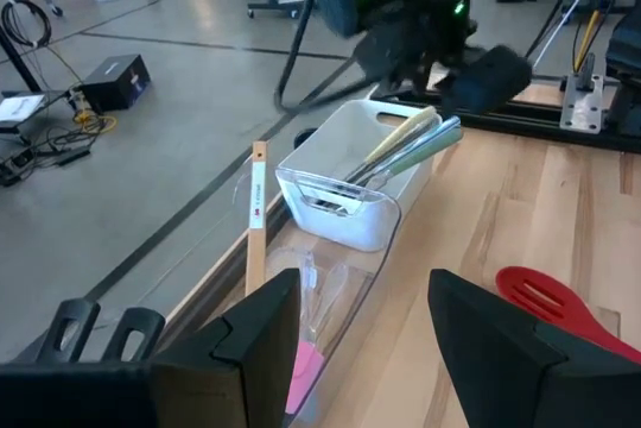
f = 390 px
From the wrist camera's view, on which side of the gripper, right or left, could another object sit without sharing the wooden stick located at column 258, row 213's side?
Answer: Right
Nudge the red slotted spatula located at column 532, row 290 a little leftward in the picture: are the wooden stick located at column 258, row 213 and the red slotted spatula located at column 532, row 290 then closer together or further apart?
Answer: Closer together
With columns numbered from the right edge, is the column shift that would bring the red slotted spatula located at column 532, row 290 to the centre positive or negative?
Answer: Positive
